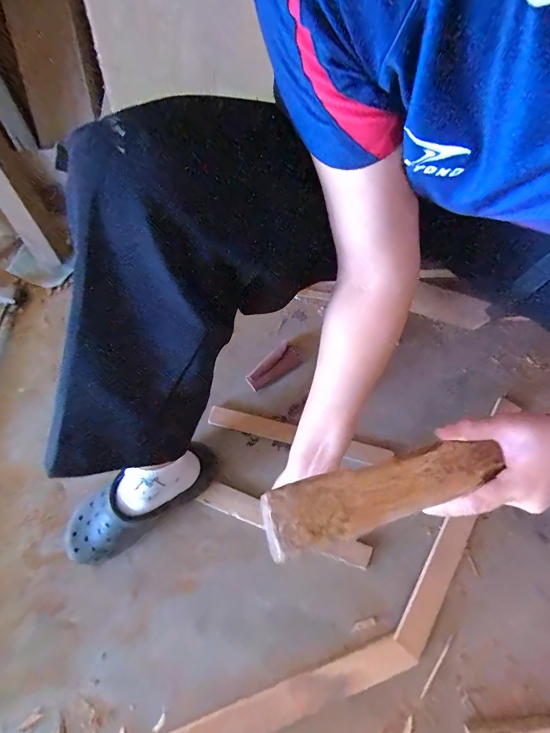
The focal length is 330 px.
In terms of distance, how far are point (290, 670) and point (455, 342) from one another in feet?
1.961

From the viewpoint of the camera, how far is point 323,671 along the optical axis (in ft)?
1.575

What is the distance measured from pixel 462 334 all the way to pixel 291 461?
44.1cm

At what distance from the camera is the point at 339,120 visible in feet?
0.688

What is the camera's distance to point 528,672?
485 mm

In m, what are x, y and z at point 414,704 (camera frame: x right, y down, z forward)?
(0.197, 0.478, 0.473)

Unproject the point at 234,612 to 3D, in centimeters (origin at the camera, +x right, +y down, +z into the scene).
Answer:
(-6.1, 36.9, 50.1)

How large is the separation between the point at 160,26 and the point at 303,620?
0.838 meters

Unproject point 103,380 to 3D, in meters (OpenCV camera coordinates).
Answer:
(-0.160, 0.013, 0.313)

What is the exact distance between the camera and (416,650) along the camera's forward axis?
1.572ft

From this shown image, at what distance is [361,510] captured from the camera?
26.1 cm

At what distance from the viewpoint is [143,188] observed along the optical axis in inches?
9.87

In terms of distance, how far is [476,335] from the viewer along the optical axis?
62.8 centimetres

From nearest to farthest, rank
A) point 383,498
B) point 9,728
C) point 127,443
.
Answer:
point 383,498
point 127,443
point 9,728

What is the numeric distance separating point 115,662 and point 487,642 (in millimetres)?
557

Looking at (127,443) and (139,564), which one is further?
(139,564)

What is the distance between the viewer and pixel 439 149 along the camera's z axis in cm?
21.6

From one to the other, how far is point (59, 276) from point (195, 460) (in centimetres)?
47.3

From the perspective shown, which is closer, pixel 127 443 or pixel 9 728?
pixel 127 443

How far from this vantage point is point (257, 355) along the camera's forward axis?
62.7 cm

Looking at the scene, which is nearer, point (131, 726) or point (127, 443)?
point (127, 443)

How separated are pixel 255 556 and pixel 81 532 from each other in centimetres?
26.5

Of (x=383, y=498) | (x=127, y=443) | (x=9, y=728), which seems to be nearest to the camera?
(x=383, y=498)
